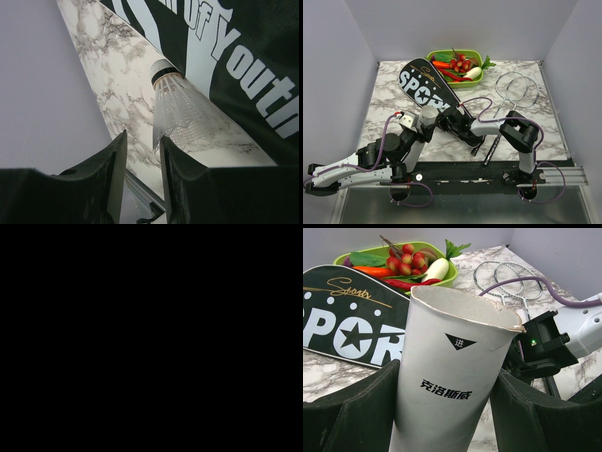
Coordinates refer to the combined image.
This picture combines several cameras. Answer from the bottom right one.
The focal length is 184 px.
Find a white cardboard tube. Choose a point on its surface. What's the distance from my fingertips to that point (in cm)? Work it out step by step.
Where the fingertips would meet: at (445, 365), depth ≈ 14.9 cm
White cardboard tube: at (452, 344), depth ≈ 8.4 cm
Forward = object depth − fingertip depth = 8.4 − 14.9 = -6.5 cm
Right of the fingertips ≈ 0.6 cm
Down from the fingertips ≈ -1.8 cm
Distance = √(forward² + right² + down²) = √((-6.5)² + 0.6² + (-1.8)²) = 6.8 cm
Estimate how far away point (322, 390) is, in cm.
41.1
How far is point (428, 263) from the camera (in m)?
0.656
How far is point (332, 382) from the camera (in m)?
0.423
